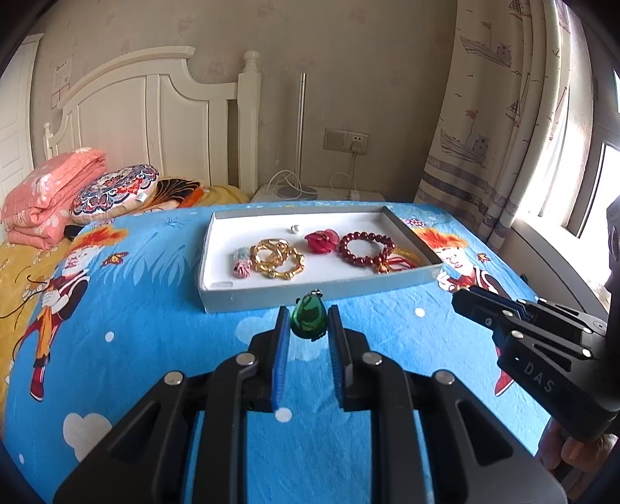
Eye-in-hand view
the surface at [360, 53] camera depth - 25.4 inches
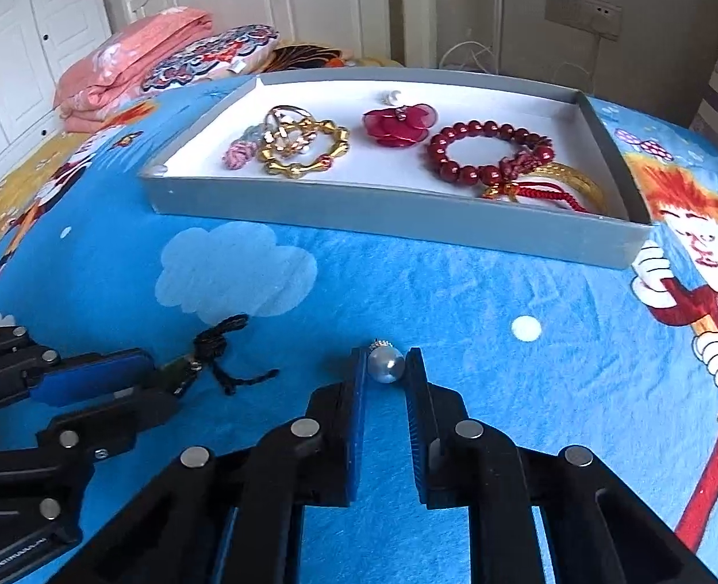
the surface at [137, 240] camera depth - 7.7 inches
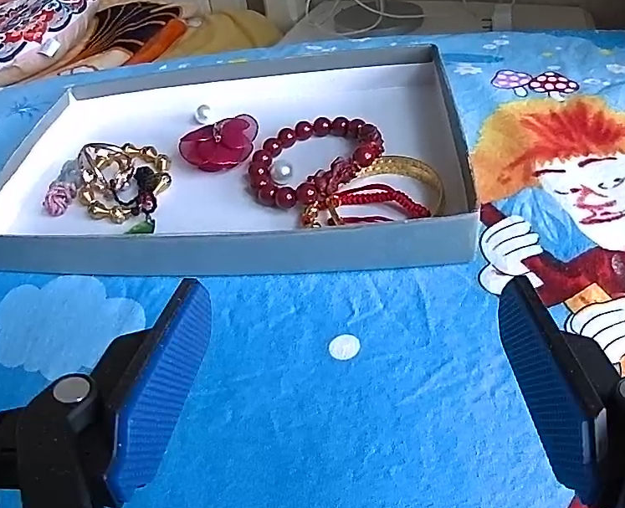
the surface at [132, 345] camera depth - 3.8 inches
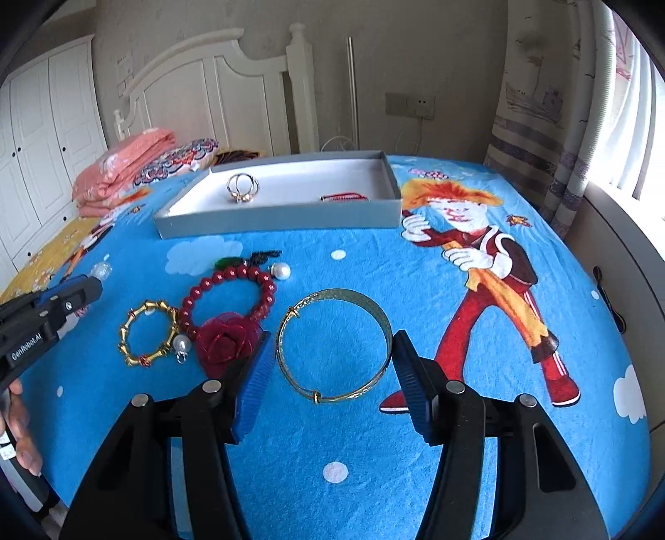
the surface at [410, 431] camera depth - 4.5 inches
